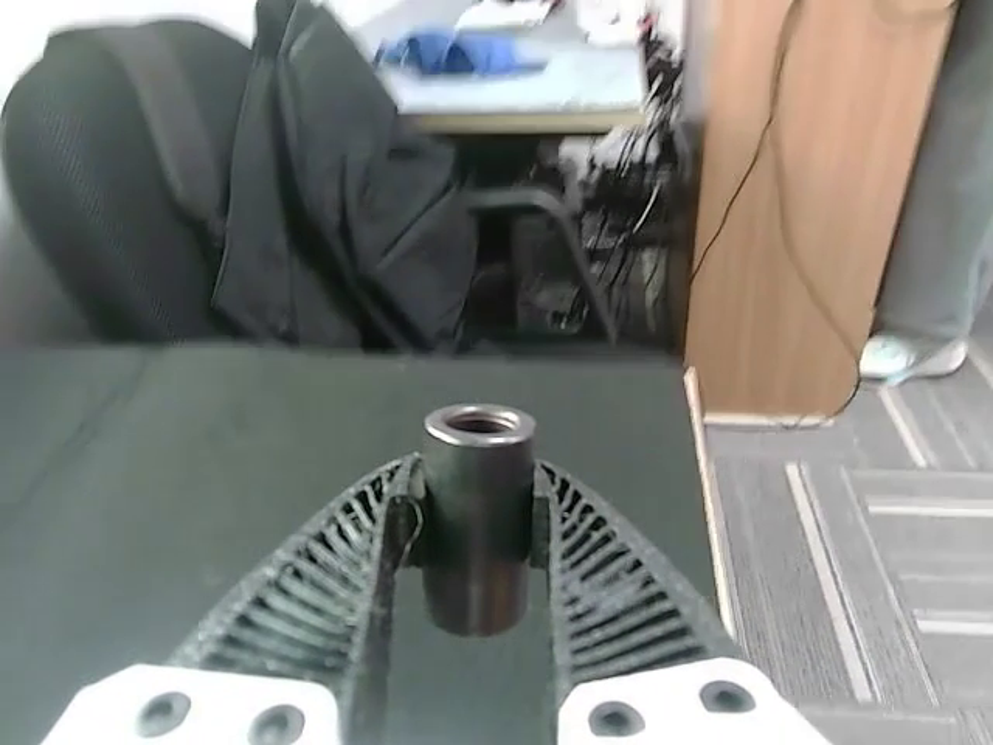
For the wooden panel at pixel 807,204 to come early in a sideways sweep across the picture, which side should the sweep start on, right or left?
right

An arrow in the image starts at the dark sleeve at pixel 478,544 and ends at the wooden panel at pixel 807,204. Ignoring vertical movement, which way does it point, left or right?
right

